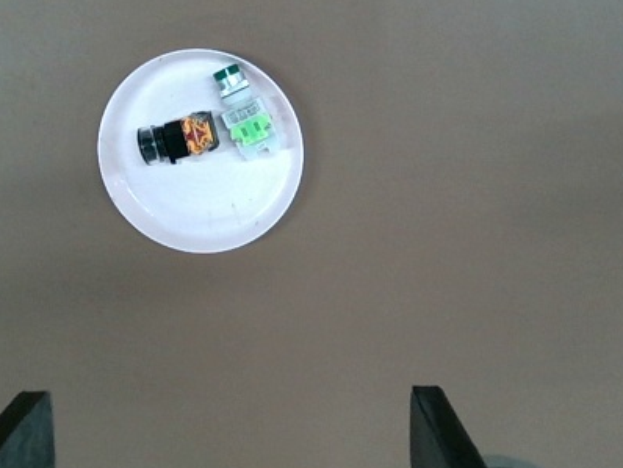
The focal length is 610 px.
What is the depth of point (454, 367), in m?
0.588
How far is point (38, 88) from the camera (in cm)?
55.5
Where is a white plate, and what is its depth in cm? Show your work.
Position in the image: (215, 201)
Endpoints: (127, 77), (273, 223)
Span in the image = sqrt((273 - 127)^2 + (223 - 77)^2) = 206 px
Physical span: about 18.5 cm
Distance from the camera = focal length * physical span / span in the image = 610 * 18.5 / 206 = 54.8 cm
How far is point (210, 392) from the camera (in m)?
0.607
